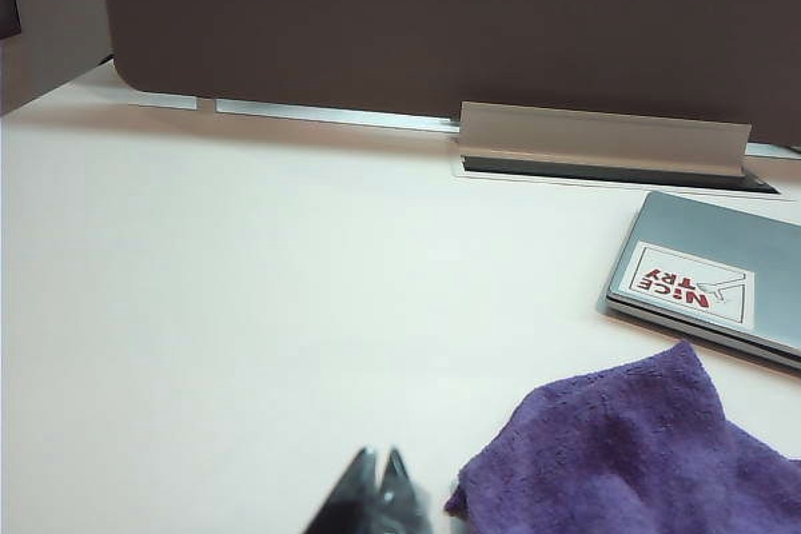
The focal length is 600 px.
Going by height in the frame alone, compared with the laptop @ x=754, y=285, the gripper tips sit lower.
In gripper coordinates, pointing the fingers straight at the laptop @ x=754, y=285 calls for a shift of 25 centimeters right and 18 centimeters down.
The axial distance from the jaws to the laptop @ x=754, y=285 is 32 centimeters.
